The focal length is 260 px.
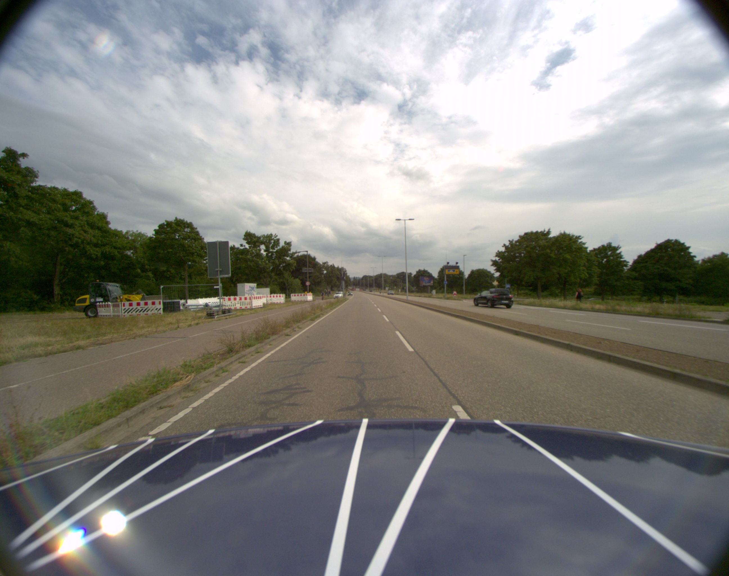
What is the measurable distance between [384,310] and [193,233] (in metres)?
30.8

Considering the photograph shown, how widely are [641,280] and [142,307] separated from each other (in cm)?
7985

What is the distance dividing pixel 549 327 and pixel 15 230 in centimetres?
3884

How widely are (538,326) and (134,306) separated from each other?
22734mm

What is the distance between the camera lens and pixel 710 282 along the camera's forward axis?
53102 millimetres

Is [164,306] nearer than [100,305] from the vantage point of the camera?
Yes

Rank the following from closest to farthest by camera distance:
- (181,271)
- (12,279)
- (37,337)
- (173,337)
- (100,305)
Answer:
(173,337)
(37,337)
(100,305)
(12,279)
(181,271)

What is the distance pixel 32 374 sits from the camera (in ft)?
17.3

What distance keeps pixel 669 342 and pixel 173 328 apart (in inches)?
706

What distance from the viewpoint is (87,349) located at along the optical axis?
23.6 ft

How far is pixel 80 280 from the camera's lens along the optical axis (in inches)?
1275

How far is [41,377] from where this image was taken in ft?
16.8

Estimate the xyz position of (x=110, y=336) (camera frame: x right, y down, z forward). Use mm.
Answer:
(-8955, 1591, 8979)

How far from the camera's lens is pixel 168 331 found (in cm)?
982

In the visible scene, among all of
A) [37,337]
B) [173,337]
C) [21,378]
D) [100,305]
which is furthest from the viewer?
[100,305]

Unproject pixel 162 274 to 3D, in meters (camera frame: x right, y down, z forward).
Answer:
(-37.66, -3.05, 47.42)

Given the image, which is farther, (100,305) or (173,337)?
(100,305)

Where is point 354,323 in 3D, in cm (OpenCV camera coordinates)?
(-59, 160, 1275)

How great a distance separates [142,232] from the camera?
46153 mm

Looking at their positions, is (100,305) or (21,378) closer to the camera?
(21,378)

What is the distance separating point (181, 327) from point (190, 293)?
30131mm

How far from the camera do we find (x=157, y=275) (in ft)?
147

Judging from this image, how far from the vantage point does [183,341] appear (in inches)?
322
